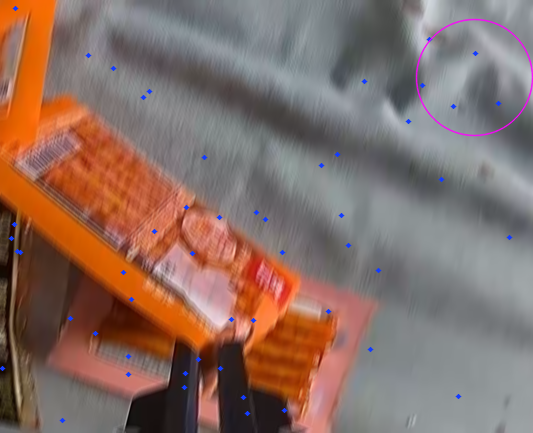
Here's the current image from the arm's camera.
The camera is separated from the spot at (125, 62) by 141 mm.
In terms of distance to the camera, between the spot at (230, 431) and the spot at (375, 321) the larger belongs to the spot at (375, 321).
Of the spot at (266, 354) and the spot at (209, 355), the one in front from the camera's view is the spot at (209, 355).
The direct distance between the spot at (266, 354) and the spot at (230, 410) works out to 59 mm.
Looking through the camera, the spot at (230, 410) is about 87 mm away.
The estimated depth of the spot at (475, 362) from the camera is 166 mm.
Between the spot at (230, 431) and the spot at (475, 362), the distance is 127 mm.
